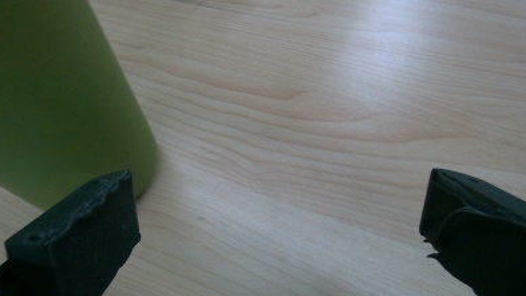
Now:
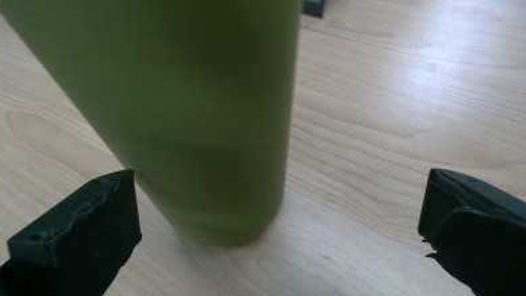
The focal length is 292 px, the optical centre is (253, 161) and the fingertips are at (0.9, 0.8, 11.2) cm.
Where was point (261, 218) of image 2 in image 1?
[138, 189]
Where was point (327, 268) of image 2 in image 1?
[202, 229]
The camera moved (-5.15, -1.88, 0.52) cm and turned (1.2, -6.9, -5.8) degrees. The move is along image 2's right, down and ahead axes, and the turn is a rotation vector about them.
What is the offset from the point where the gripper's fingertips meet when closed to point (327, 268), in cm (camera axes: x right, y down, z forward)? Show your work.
Match in image 1: (202, 229)
Lens distortion: small
Corrected for the turn = (202, 229) rotated by (-1.2, 6.9, 5.8) degrees = (231, 231)
Parallax in x = 231 - 327 = -96 px
Pixels from centre = 231 - 253 = -22 px
Depth = (focal length * move right - pixels from centre * move ahead) / parallax = (292 * (-5.15) - (-22) * 0.52) / (-96) = (-1503.8 - (-11.44)) / (-96) = -1492.36 / (-96) = 15.5 cm
Right of the camera = (x - centre x) * depth / focal length = (327 - 253) * 15.5 / 292 = 3.9 cm
Down from the camera = (y - centre y) * depth / focal length = (268 - 161) * 15.5 / 292 = 5.7 cm
From the fingertips = (right, down, depth) - fingertips = (3.9, 5.7, 15.5) - (0.9, 0.8, 11.2) = (3.0, 4.9, 4.3) cm
Between the fingers? no
